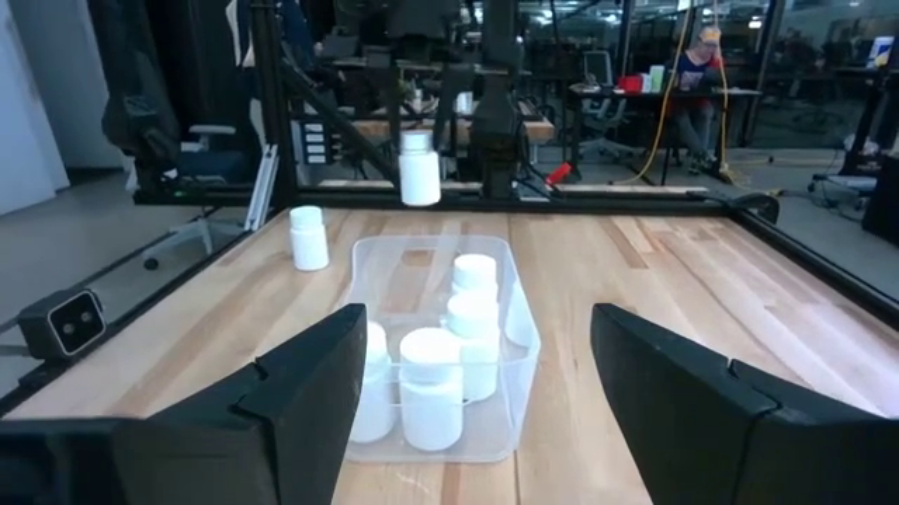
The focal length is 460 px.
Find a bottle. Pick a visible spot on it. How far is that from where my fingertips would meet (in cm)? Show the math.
Where the fingertips would meet: at (492, 331), depth ~ 10.9 cm
Bottle: at (306, 222), depth ~ 52.3 cm
Forward = object depth - fingertip depth = 52.3 - 10.9 = 41.4 cm
Right of the fingertips ~ -17.2 cm
Down from the fingertips ~ -5.4 cm
Total distance = sqrt(forward**2 + right**2 + down**2) = sqrt(41.4**2 + (-17.2)**2 + (-5.4)**2) = 45.2 cm
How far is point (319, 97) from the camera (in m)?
0.71
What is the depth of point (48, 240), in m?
2.63
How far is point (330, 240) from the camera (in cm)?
63.3
